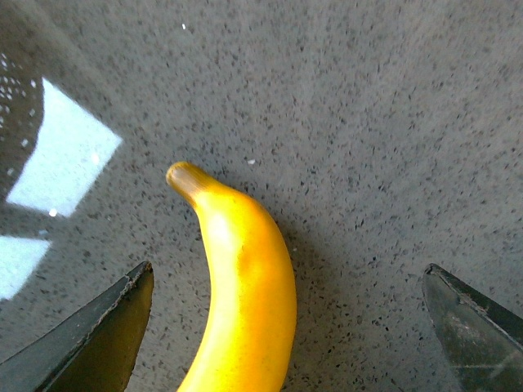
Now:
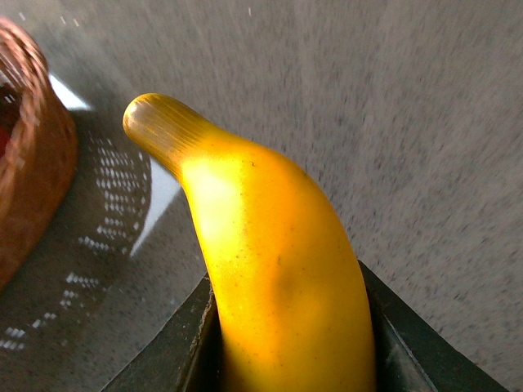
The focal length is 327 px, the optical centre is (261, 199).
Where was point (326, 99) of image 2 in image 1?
out of view
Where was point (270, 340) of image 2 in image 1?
moved
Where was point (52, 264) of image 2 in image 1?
out of view
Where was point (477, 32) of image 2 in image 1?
out of view
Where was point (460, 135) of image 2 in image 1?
[393, 15]
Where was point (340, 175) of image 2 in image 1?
[257, 59]
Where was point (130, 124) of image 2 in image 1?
moved
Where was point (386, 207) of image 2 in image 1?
[308, 95]
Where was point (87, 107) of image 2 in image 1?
out of view
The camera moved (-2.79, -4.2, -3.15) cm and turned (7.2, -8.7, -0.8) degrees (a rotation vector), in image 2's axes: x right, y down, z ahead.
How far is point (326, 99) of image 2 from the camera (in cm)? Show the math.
In image 1: out of view, so can't triangulate
Depth ≈ 26.1 cm
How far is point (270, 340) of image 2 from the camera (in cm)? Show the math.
In image 1: it moved, so can't triangulate
Depth ≈ 6.5 cm
